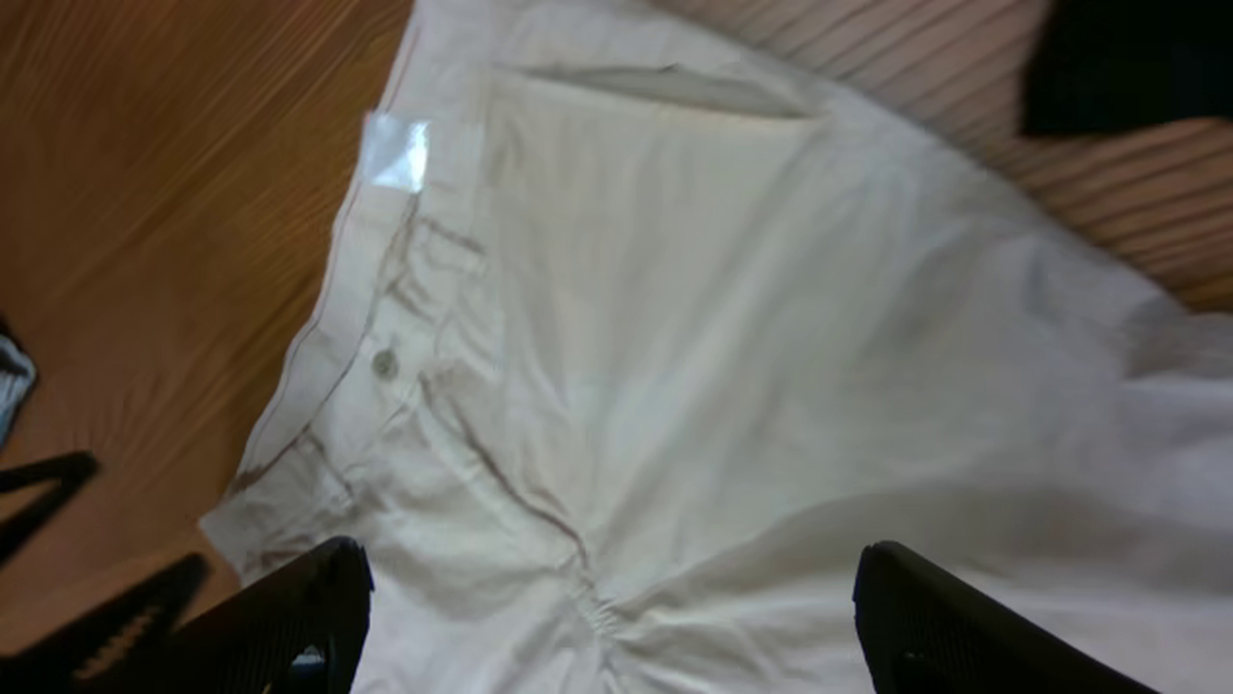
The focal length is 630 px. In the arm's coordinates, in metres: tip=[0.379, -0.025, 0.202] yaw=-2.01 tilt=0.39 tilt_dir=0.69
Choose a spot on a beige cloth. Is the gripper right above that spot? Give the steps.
Beige cloth: pixel (717, 346)
Where the gripper would land: (776, 308)
Gap right in the picture ≈ -0.026 m
Gap up in the picture ≈ -0.020 m
Picture right, in the arm's axes = (cos(yaw), sin(yaw)) = (cos(-2.01), sin(-2.01)) = (-0.425, -0.905)
Picture up, in the arm's axes = (-sin(yaw), cos(yaw)) = (0.905, -0.425)
Move = gap right × picture right + gap up × picture up = -0.026 × (-0.425, -0.905) + (-0.020) × (0.905, -0.425) = (-0.007, 0.032) m
Goal = tip + move = (0.379, -0.025) + (-0.007, 0.032) = (0.372, 0.007) m
Length of the move = √((-0.007)² + 0.032²) = 0.033 m
Lined up (within 0.02 m)? 0.033 ≥ 0.02, so no
